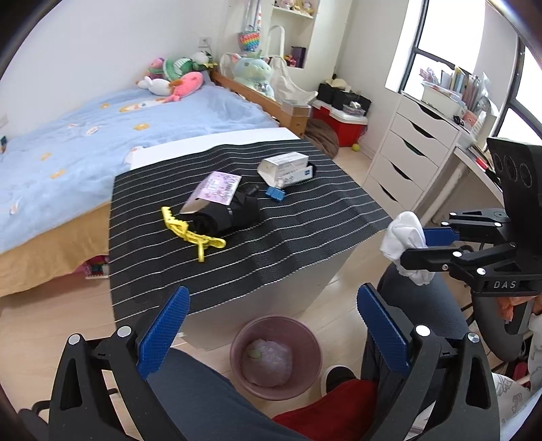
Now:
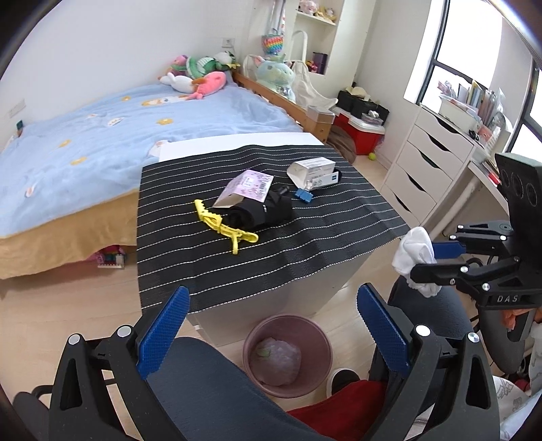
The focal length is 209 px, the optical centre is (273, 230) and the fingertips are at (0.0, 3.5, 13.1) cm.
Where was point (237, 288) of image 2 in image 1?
[203, 297]
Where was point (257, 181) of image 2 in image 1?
[223, 183]
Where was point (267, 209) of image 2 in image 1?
[233, 212]
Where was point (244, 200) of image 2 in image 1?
[208, 204]
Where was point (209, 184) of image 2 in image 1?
[179, 189]
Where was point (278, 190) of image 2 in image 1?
[246, 191]
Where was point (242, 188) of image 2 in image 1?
[207, 192]
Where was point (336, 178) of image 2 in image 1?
[310, 173]
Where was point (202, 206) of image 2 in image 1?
[169, 213]
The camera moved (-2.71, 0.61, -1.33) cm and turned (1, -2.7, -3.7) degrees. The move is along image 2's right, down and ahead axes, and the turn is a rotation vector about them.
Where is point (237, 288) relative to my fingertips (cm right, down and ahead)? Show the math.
Same point in image 1: (203, 297)
Lens distortion: too large to triangulate
Depth ≈ 21.6 cm
Right of the camera ≈ -3.9 cm
Down from the camera ≈ 6.2 cm
From the fingertips = (right, down, depth) − fingertips = (-3.9, 6.2, 21.6) − (0.0, 3.5, 13.1) = (-3.9, 2.7, 8.5) cm
Would closing now pinch that exact spot? no
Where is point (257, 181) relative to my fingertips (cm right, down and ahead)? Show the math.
Same point in image 1: (223, 183)
Lens distortion: small
With the camera's turn undone = (223, 183) rotated by (-1, 2.7, 3.7) degrees = (236, 184)
Shift in x = 236 − 257 = -21 px
Pixels from centre = 236 − 273 = -37 px
Depth = (focal length × move right − pixels from centre × move ahead) / shift = (209 × (-2.71) − (-37) × (-1.33)) / (-21) = (-566.39 − 49.21) / (-21) = -615.6 / (-21) = 29.3 cm
Right of the camera = (x − centre x) × depth / focal length = (257 − 273) × 29.3 / 209 = -2.2 cm
Down from the camera = (y − centre y) × depth / focal length = (181 − 230) × 29.3 / 209 = -6.9 cm
From the fingertips = (right, down, depth) − fingertips = (-2.2, -6.9, 29.3) − (0.0, 3.5, 13.1) = (-2.2, -10.4, 16.2) cm
Would closing now pinch that exact spot? no
